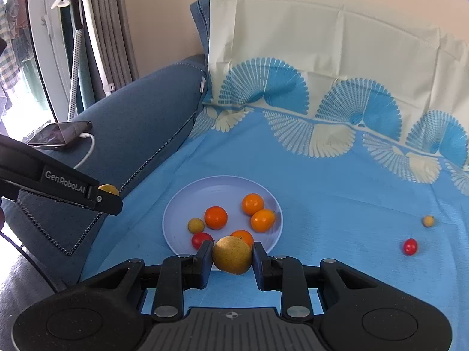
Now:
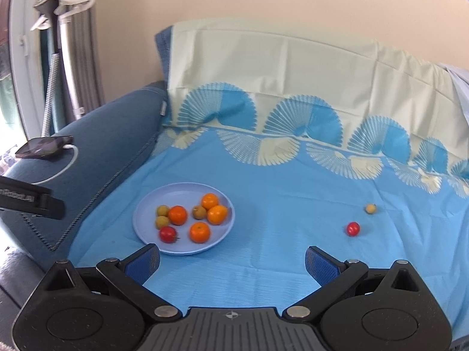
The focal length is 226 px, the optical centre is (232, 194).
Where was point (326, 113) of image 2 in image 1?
[385, 101]
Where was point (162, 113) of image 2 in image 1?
[201, 90]
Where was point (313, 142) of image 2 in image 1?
[370, 133]
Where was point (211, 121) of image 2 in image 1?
[257, 100]
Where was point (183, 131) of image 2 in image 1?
[226, 111]
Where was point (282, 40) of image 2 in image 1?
[338, 15]
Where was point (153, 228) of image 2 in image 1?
[185, 232]
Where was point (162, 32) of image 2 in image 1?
[198, 1]
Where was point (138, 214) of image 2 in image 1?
[168, 213]
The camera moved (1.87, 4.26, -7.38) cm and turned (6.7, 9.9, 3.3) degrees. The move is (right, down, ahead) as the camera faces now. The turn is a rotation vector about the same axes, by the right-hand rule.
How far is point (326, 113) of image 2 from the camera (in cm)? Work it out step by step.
Match in image 1: (385, 101)
Lens distortion: too large to triangulate
Estimated depth ≈ 65.4 cm
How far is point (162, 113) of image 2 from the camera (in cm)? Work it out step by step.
Match in image 1: (201, 90)
Lens distortion: too large to triangulate
Estimated depth ≈ 68.7 cm
